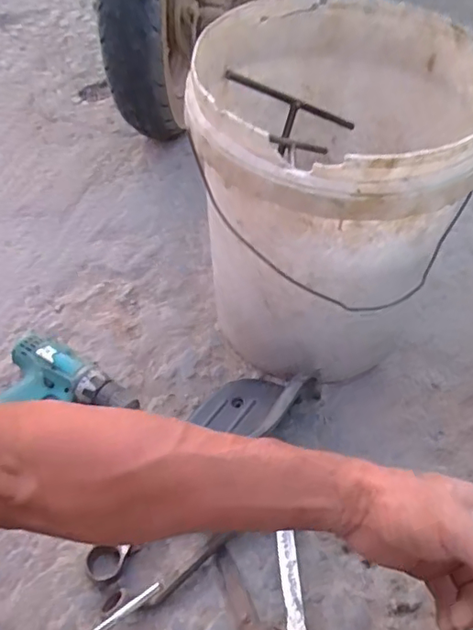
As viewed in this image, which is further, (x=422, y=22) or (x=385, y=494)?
(x=422, y=22)

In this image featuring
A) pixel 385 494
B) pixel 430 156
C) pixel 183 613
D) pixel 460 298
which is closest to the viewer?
pixel 385 494

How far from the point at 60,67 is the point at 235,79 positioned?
793 mm

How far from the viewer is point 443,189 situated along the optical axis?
459 millimetres

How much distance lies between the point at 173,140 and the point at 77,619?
818mm

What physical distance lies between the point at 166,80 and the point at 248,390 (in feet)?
1.705

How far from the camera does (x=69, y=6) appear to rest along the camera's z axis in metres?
1.512

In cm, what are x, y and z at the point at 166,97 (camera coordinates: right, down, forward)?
(-11.3, -35.2, 89.5)

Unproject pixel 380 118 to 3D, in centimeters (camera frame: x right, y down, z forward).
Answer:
(18.7, -25.4, 70.6)

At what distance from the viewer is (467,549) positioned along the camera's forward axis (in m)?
0.322

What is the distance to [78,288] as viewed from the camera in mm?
820

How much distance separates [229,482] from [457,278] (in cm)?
61.5

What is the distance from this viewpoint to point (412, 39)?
24.91 inches

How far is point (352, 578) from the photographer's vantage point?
0.562 m

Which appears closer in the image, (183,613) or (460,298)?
(183,613)

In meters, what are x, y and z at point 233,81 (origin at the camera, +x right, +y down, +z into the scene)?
(-0.003, -0.271, 0.640)

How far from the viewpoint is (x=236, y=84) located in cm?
64.3

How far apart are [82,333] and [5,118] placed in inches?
23.45

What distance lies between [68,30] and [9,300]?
3.080ft

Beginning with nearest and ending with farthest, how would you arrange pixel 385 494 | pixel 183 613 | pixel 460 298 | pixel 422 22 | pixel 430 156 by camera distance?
pixel 385 494, pixel 430 156, pixel 183 613, pixel 422 22, pixel 460 298

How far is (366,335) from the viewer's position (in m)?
0.620

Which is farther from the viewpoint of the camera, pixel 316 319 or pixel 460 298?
pixel 460 298

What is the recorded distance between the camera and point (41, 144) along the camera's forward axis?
3.469 feet
